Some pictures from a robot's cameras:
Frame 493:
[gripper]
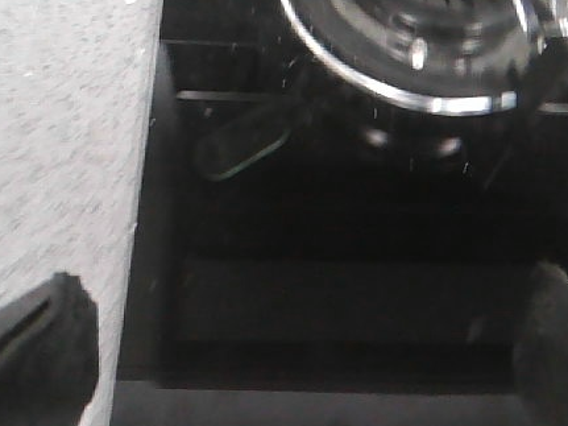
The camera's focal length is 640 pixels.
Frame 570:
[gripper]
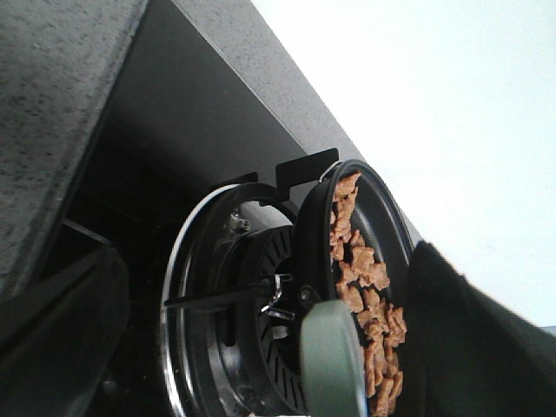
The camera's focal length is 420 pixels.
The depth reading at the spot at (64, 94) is 0.202 m.
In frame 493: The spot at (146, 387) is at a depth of 0.259 m.
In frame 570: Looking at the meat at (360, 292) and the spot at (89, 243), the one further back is the meat at (360, 292).
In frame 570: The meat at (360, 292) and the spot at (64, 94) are 0.204 m apart.
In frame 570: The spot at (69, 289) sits 0.079 m from the camera.
